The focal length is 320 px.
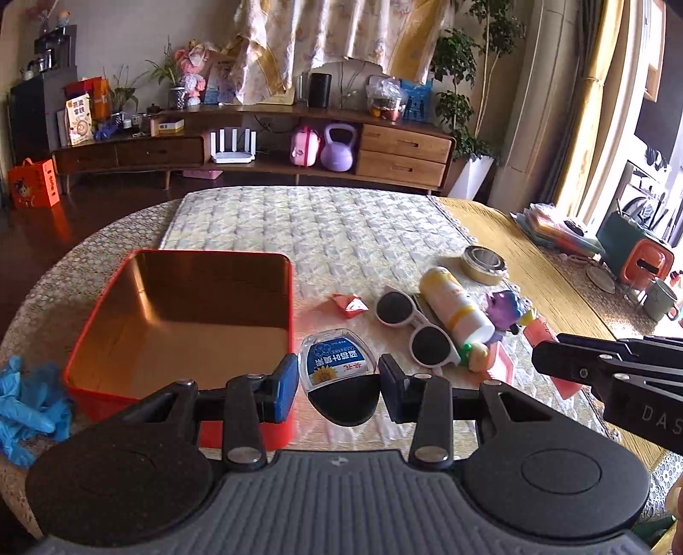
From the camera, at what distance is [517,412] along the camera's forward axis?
0.08 m

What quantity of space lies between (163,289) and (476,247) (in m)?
0.46

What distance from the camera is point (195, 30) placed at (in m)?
1.29

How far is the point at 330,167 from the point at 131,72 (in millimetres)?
1510

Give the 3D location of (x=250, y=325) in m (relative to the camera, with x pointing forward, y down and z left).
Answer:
(0.322, 0.043, 0.091)

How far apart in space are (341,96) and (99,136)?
5.068ft

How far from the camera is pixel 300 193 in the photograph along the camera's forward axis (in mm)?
594

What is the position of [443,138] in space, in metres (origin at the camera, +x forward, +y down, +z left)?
(1.546, -0.794, -0.571)

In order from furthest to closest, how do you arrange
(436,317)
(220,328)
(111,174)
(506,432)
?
(111,174), (436,317), (220,328), (506,432)

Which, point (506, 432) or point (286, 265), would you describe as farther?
point (286, 265)

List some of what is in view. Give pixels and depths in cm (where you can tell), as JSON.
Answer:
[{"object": "open red tin", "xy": [179, 324], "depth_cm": 31.1}, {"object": "red wrapper", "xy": [350, 305], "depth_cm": 34.4}, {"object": "orange-and-green appliance", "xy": [636, 252]}, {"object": "round metal tin", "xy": [485, 264], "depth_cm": 44.5}, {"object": "purple toy", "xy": [506, 309], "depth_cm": 34.7}, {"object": "yellow-and-white bottle", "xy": [455, 305], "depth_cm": 33.4}]

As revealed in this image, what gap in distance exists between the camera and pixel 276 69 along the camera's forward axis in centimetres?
145.1

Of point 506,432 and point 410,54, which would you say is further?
point 410,54

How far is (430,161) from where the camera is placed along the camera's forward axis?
5.329ft

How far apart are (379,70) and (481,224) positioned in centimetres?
148.0

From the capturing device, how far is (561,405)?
0.919 ft

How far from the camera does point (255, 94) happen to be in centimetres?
154.7

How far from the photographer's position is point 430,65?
55.95 inches
